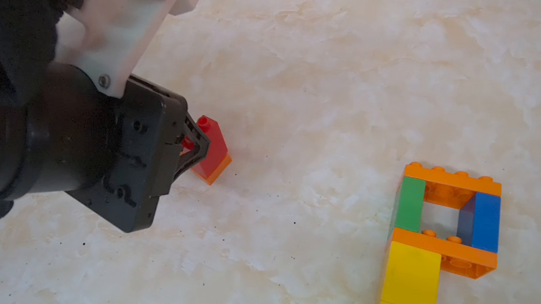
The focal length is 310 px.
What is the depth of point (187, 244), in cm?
27.1
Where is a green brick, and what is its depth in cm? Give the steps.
Position in the image: (409, 198)
Edge pixels: (405, 229), (412, 178)
Size in pixels = √((412 − 405)² + (229 − 178)²) = 51 px
Actual size ≈ 3.8 cm
Distance from the camera = focal length × actual size / size in pixels = 310 × 3.8 / 51 = 23.1 cm
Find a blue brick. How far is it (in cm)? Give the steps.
Position in the image: (480, 213)
Edge pixels: (476, 247), (482, 193)
Size in pixels = √((482 − 476)² + (247 − 193)²) = 54 px
Actual size ≈ 3.7 cm
Distance from the camera = focal length × actual size / size in pixels = 310 × 3.7 / 54 = 21.2 cm
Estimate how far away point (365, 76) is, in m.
0.317
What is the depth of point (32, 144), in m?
0.114
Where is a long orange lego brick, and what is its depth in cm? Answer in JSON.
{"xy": [471, 262], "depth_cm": 20.2}
